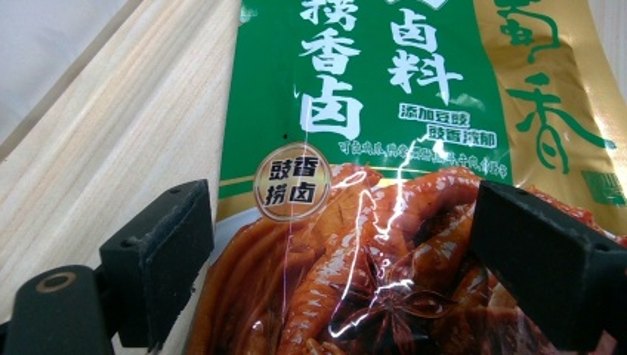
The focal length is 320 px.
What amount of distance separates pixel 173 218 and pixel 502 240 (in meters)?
0.078

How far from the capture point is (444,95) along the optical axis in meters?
0.119

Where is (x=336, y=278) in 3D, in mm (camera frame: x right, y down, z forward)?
(6, 28, 88)

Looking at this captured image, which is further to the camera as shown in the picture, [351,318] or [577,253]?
[351,318]

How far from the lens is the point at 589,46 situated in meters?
0.144

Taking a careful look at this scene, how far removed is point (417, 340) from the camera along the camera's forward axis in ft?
0.292

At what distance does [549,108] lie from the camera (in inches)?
4.93

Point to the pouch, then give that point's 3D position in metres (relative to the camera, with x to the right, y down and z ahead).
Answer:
(383, 89), at (0.026, -0.032, 0.117)

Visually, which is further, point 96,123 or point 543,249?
point 96,123

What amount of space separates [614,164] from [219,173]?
0.146 metres

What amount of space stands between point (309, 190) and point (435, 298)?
0.158 ft

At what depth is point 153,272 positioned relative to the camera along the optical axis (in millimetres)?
62

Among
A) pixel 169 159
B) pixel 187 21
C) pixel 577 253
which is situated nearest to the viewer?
pixel 577 253

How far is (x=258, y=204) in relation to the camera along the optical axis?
100mm

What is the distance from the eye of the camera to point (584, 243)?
6.1 cm

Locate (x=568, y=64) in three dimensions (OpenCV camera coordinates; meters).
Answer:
(0.110, -0.049, 0.138)

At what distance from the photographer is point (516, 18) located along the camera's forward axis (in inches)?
5.71

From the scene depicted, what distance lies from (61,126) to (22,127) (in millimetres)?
10
